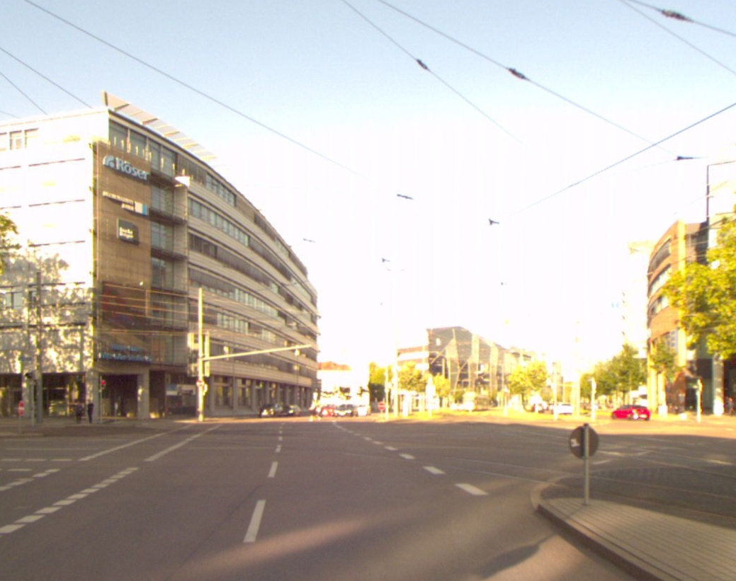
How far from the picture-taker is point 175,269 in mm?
59742

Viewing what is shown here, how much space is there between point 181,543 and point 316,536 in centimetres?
160

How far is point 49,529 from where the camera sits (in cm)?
802

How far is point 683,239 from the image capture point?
80640mm

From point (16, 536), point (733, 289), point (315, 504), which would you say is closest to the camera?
point (16, 536)

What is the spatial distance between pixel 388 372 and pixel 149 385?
20.6 m

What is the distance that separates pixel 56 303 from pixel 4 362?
676cm

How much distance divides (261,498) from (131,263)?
45.8 m

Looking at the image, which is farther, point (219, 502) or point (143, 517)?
point (219, 502)

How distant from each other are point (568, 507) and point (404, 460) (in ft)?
25.0

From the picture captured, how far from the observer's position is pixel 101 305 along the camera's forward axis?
49.4 m

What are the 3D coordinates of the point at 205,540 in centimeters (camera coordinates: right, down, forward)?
(-197, 299, 726)

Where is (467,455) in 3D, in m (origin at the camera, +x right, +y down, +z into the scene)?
(2.78, 4.68, 17.82)

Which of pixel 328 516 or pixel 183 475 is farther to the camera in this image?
pixel 183 475

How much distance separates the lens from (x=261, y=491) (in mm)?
11176

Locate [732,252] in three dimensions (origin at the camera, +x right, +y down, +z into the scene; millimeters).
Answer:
(28385, -2573, 53522)

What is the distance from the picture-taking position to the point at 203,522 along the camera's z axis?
834cm

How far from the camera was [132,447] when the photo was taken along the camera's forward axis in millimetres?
21092

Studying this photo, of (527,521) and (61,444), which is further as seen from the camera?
(61,444)

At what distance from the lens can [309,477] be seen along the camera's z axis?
13123mm

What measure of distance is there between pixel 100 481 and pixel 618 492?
10.1 meters

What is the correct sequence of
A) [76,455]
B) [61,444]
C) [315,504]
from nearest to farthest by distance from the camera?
[315,504], [76,455], [61,444]

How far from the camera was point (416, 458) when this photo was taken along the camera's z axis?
1718cm
